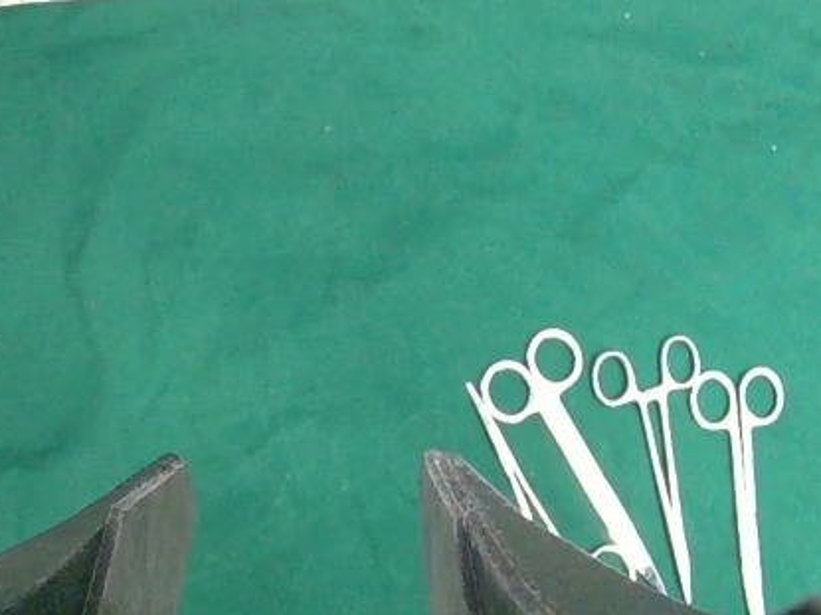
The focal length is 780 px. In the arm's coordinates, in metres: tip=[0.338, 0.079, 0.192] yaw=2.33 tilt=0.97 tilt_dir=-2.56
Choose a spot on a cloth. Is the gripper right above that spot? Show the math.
Cloth: at (198, 186)
Where the gripper would land: (217, 448)
Gap right in the picture ~ -0.008 m
Gap up in the picture ~ 0.107 m
Picture right, in the arm's axes = (cos(yaw), sin(yaw)) = (cos(2.33), sin(2.33)) = (-0.688, 0.725)
Picture up, in the arm's axes = (-sin(yaw), cos(yaw)) = (-0.725, -0.688)
Move = gap right * picture right + gap up * picture up = -0.008 * (-0.688, 0.725) + 0.107 * (-0.725, -0.688) = (-0.072, -0.079) m
Target = tip + move = (0.338, 0.079) + (-0.072, -0.079) = (0.266, 0.000) m
Distance to move = sqrt((-0.072)**2 + (-0.079)**2) = 0.107 m
Lined up (within 0.02 m)? 0.107 >= 0.02, so no
